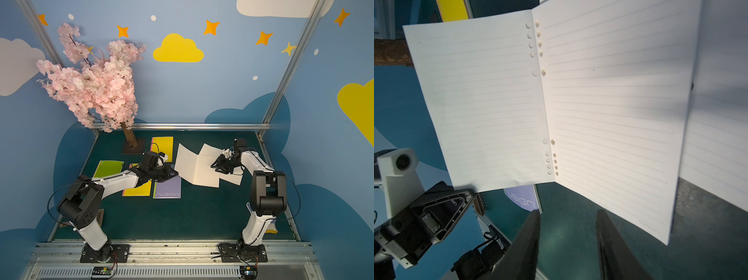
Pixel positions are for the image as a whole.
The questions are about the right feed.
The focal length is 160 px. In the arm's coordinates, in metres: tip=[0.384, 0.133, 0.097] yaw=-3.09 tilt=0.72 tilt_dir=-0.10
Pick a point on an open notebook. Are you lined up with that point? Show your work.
Open notebook: pixel (607, 109)
Going straight down, the gripper lands at: (564, 224)
Error right in the picture ≈ -0.020 m, after correcting for the viewing angle (in raw pixels, the point is right of the landing spot)
Error up in the picture ≈ 0.049 m
Picture right, in the arm's axes = (cos(yaw), sin(yaw)) = (cos(-3.09), sin(-3.09)) = (-0.999, -0.052)
Picture up, in the arm's axes = (-sin(yaw), cos(yaw)) = (0.052, -0.999)
Move = error right × picture right + error up × picture up = -0.020 × (-0.999, -0.052) + 0.049 × (0.052, -0.999) = (0.023, -0.048) m
Target = tip + move = (0.384, 0.133) + (0.023, -0.048) = (0.407, 0.085) m
Length of the move = √(0.023² + (-0.048)²) = 0.053 m
Lined up (within 0.02 m)? 0.053 ≥ 0.02, so no
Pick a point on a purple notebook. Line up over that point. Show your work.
Purple notebook: pixel (521, 198)
Going straight down, the gripper lands at: (564, 224)
Error right in the picture ≈ -0.191 m
Error up in the picture ≈ -0.150 m, after correcting for the viewing angle (in raw pixels, the point is above the landing spot)
Picture right, in the arm's axes = (cos(yaw), sin(yaw)) = (cos(-3.09), sin(-3.09)) = (-0.999, -0.052)
Picture up, in the arm's axes = (-sin(yaw), cos(yaw)) = (0.052, -0.999)
Move = error right × picture right + error up × picture up = -0.191 × (-0.999, -0.052) + (-0.150) × (0.052, -0.999) = (0.183, 0.160) m
Target = tip + move = (0.384, 0.133) + (0.183, 0.160) = (0.567, 0.293) m
Length of the move = √(0.183² + 0.160²) = 0.243 m
Lined up before the move (within 0.02 m)? 0.243 ≥ 0.02, so no
